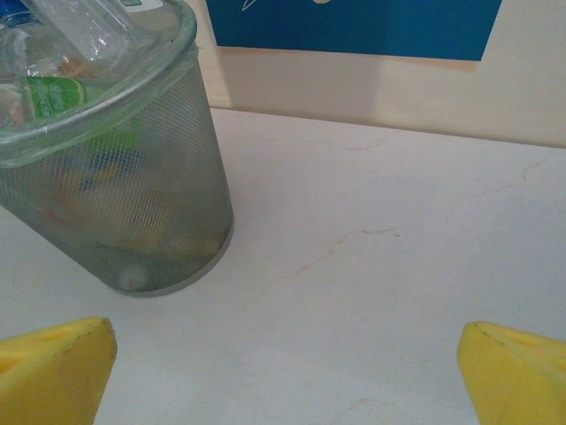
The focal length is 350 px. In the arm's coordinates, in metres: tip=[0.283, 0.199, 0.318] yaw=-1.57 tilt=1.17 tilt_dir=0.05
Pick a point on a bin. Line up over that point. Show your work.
Bin: pixel (115, 204)
Spot straight below the gripper: below the image
Error right in the image ≈ -0.163 m
Error up in the image ≈ 0.165 m
Image right, in the arm's axes = (cos(yaw), sin(yaw)) = (cos(-1.57), sin(-1.57)) = (0.001, -1.000)
Image up, in the arm's axes = (-sin(yaw), cos(yaw)) = (1.000, 0.001)
Move = error right * image right + error up * image up = -0.163 * (0.001, -1.000) + 0.165 * (1.000, 0.001) = (0.165, 0.163) m
Target = tip + move = (0.283, 0.199) + (0.165, 0.163) = (0.448, 0.362) m
Length of the move = sqrt(0.165^2 + 0.163^2) = 0.232 m
Lined up to begin with (within 0.02 m)? 0.232 >= 0.02, so no
